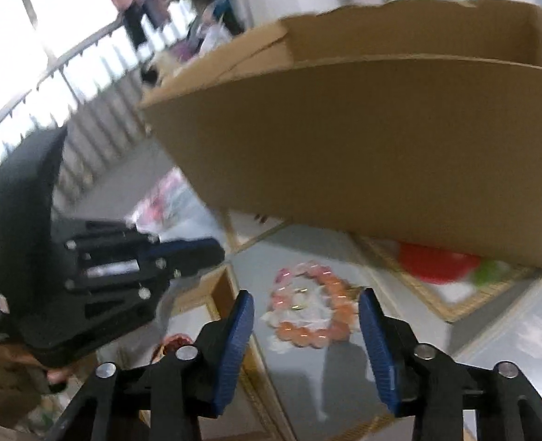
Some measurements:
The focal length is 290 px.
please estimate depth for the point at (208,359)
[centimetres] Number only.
7.8

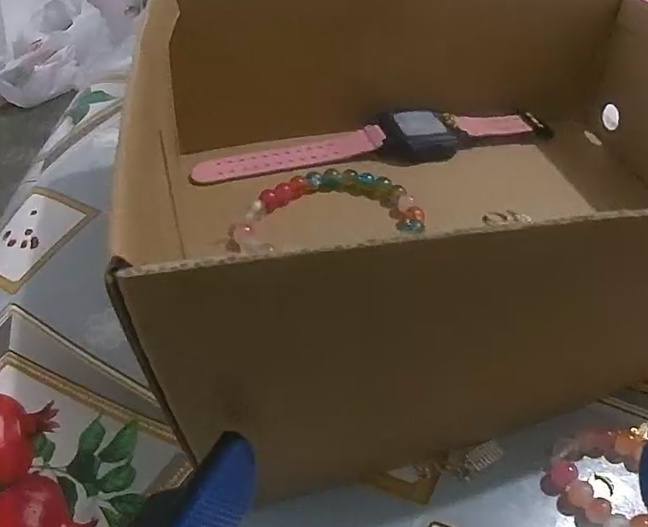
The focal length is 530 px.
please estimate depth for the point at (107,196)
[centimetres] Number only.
27.1

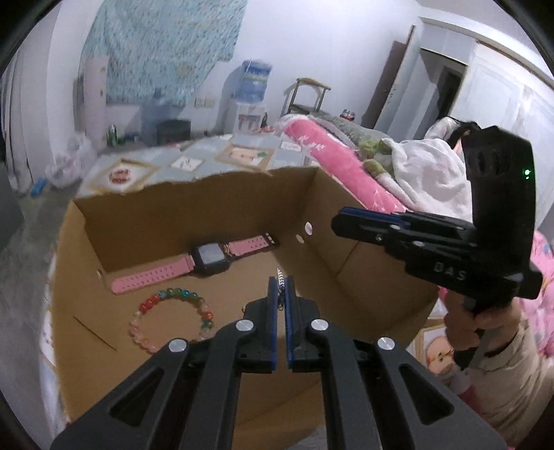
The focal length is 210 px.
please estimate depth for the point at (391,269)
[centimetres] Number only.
20.2

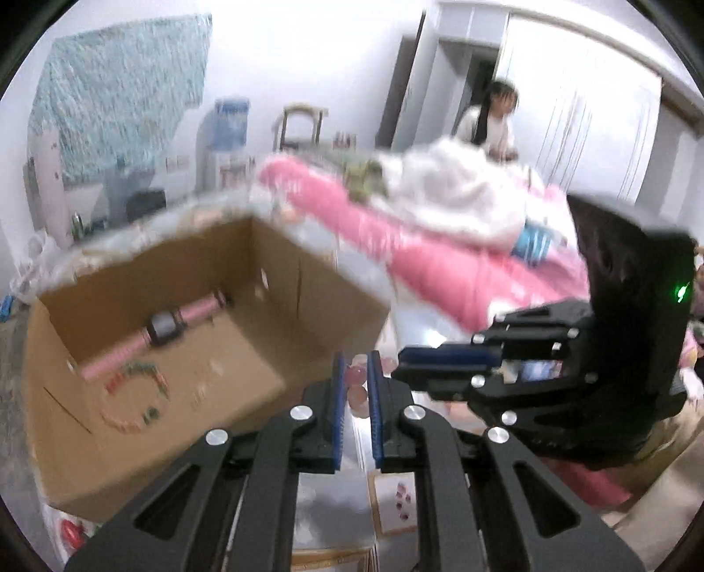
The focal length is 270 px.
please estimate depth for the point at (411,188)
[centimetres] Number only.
54.8

